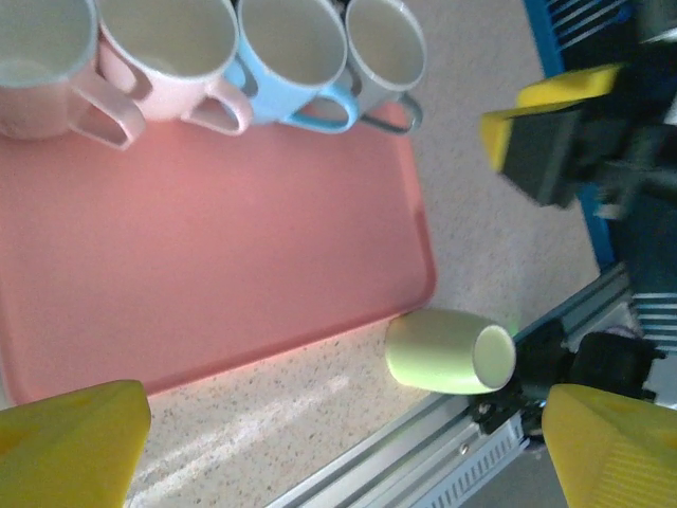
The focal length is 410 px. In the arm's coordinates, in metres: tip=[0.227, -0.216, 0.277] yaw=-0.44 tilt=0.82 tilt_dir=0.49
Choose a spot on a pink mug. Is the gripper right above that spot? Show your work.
Pink mug: pixel (169, 42)
Going straight down, the gripper lands at: (159, 342)
Error right in the image: about -0.021 m, ignoring height (the point only appears right of the landing spot because of the viewpoint)
Error up in the image: about 0.191 m
Image right, in the arm's axes = (cos(yaw), sin(yaw)) = (cos(-0.44), sin(-0.44)) = (0.905, -0.426)
Image up, in the arm's axes = (-sin(yaw), cos(yaw)) = (0.426, 0.905)
Move = error right * image right + error up * image up = -0.021 * (0.905, -0.426) + 0.191 * (0.426, 0.905) = (0.062, 0.182) m
New position = tip + move = (0.227, -0.216) + (0.062, 0.182) = (0.289, -0.034) m
Distance to move = sqrt(0.062^2 + 0.182^2) = 0.192 m
Lined up (within 0.02 m)? 0.192 >= 0.02, so no
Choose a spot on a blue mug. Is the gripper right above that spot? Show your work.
Blue mug: pixel (291, 48)
Going straight down, the gripper lands at: (159, 342)
Error right in the image: about 0.063 m
Error up in the image: about 0.216 m
Image right, in the arm's axes = (cos(yaw), sin(yaw)) = (cos(-0.44), sin(-0.44)) = (0.905, -0.426)
Image up, in the arm's axes = (-sin(yaw), cos(yaw)) = (0.426, 0.905)
Move = error right * image right + error up * image up = 0.063 * (0.905, -0.426) + 0.216 * (0.426, 0.905) = (0.149, 0.169) m
New position = tip + move = (0.227, -0.216) + (0.149, 0.169) = (0.376, -0.047) m
Distance to move = sqrt(0.149^2 + 0.169^2) = 0.225 m
Lined up (within 0.02 m)? 0.225 >= 0.02, so no
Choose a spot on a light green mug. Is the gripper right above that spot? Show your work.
Light green mug: pixel (450, 351)
Going straight down, the gripper lands at: (159, 342)
Error right in the image: about 0.222 m
Error up in the image: about -0.008 m
Image right, in the arm's axes = (cos(yaw), sin(yaw)) = (cos(-0.44), sin(-0.44)) = (0.905, -0.426)
Image up, in the arm's axes = (-sin(yaw), cos(yaw)) = (0.426, 0.905)
Move = error right * image right + error up * image up = 0.222 * (0.905, -0.426) + (-0.008) * (0.426, 0.905) = (0.198, -0.102) m
New position = tip + move = (0.227, -0.216) + (0.198, -0.102) = (0.425, -0.318) m
Distance to move = sqrt(0.198^2 + (-0.102)^2) = 0.223 m
Lined up (within 0.02 m)? 0.223 >= 0.02, so no
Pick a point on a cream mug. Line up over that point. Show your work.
Cream mug: pixel (42, 53)
Going straight down, the gripper lands at: (159, 342)
Error right in the image: about -0.081 m
Error up in the image: about 0.149 m
Image right, in the arm's axes = (cos(yaw), sin(yaw)) = (cos(-0.44), sin(-0.44)) = (0.905, -0.426)
Image up, in the arm's axes = (-sin(yaw), cos(yaw)) = (0.426, 0.905)
Move = error right * image right + error up * image up = -0.081 * (0.905, -0.426) + 0.149 * (0.426, 0.905) = (-0.010, 0.169) m
New position = tip + move = (0.227, -0.216) + (-0.010, 0.169) = (0.217, -0.047) m
Distance to move = sqrt((-0.010)^2 + 0.169^2) = 0.169 m
Lined up before moving (within 0.02 m)? 0.169 >= 0.02, so no
